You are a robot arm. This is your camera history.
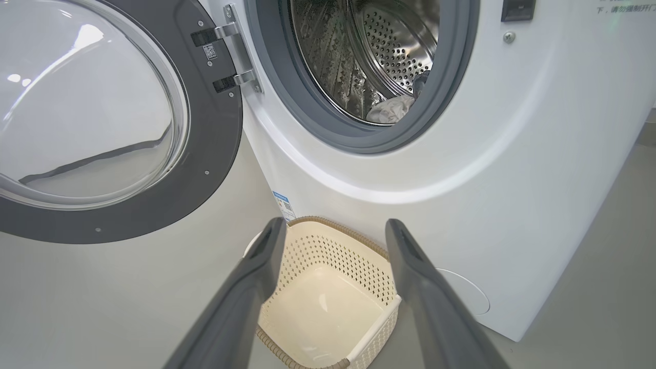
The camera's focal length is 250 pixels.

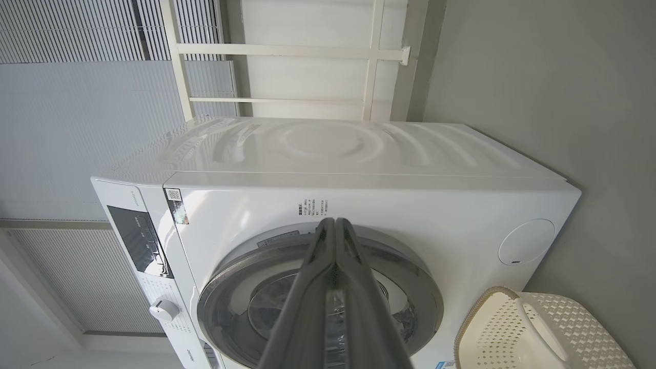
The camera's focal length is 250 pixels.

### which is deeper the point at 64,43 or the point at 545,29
The point at 64,43.

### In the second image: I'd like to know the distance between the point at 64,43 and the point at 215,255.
121.5 cm.

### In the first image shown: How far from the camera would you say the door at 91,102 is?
33.8 cm.

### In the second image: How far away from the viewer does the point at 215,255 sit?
38.2 cm.

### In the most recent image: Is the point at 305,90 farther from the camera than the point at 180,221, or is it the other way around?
The point at 305,90.

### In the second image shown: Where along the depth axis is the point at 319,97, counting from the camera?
108.0 cm.

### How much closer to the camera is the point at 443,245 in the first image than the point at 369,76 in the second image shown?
66.2 cm.

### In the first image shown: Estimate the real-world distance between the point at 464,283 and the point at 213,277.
56.7 cm.

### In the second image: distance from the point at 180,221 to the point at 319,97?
86.6 cm.

